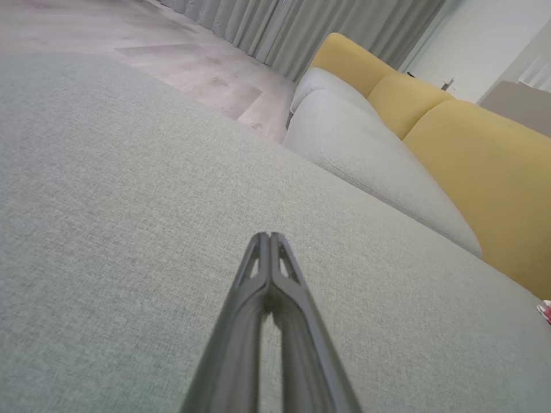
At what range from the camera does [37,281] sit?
5.16 inches

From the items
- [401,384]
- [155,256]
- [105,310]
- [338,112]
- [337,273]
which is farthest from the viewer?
[338,112]

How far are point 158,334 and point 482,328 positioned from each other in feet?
1.091

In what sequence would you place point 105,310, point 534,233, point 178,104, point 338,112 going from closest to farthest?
point 105,310
point 178,104
point 534,233
point 338,112

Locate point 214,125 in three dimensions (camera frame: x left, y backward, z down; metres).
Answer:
(0.079, -0.366, -0.106)

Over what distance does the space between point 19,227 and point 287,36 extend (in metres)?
3.679

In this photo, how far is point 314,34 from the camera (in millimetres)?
3215

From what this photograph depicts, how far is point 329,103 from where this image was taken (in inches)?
46.58

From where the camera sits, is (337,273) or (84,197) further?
(337,273)

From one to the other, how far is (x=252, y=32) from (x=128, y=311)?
12.272 feet

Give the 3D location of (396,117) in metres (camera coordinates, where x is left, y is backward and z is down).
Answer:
(-0.763, -1.806, -0.561)

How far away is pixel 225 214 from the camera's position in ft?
0.754

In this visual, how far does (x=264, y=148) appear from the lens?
381 millimetres

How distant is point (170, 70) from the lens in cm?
159.3

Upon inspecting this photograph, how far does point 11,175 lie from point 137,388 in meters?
0.151

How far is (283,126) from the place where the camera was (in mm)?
1850

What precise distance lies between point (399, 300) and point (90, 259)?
250mm

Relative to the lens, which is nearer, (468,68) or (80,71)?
(80,71)

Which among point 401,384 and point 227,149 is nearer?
point 401,384

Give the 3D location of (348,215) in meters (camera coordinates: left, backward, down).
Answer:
(-0.087, -0.339, 0.012)

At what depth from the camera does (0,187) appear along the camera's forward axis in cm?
15.6

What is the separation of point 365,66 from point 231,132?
2.571 metres

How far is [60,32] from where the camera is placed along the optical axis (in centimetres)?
124.3
